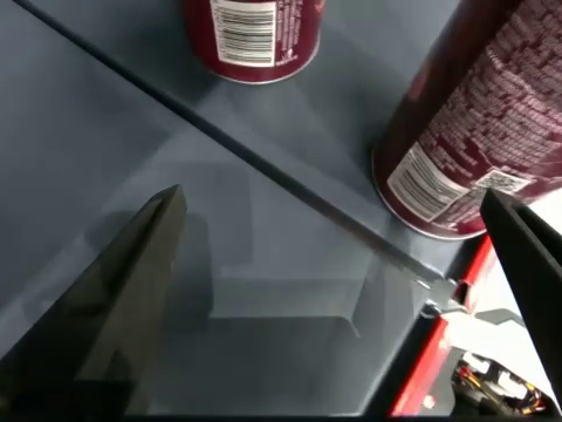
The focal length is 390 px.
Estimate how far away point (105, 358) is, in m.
0.077
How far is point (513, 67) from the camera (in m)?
0.096
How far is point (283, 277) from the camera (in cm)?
16.4
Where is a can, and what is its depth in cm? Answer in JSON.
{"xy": [252, 35], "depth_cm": 16.8}
